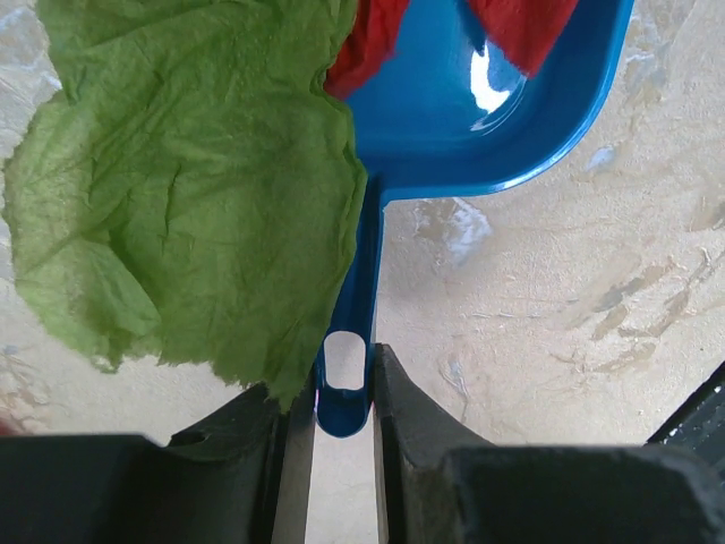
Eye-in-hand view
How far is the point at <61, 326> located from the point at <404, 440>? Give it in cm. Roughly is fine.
7 cm
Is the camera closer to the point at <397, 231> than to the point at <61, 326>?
no
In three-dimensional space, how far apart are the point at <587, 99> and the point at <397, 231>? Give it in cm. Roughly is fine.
7 cm
